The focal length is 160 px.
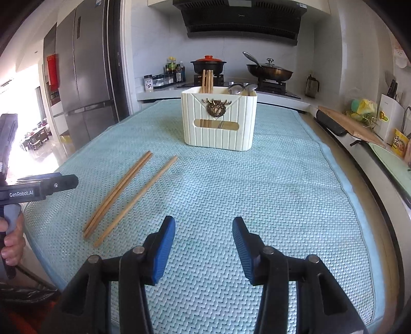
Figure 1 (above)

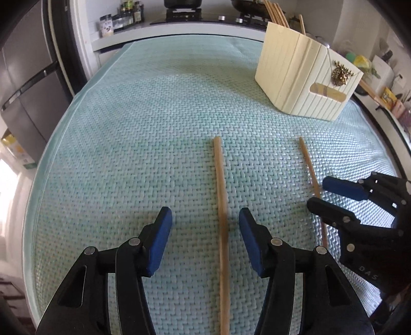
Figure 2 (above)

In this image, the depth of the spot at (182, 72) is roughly 25.6 cm.
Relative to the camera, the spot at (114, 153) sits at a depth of 15.3 cm.
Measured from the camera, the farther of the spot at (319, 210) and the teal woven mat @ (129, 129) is the teal woven mat @ (129, 129).
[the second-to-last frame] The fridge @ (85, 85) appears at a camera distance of 79.9 cm.
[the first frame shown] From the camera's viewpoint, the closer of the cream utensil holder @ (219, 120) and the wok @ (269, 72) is the cream utensil holder.
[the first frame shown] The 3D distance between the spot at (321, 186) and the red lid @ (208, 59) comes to 103.1 cm.
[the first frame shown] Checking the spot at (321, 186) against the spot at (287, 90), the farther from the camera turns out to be the spot at (287, 90).
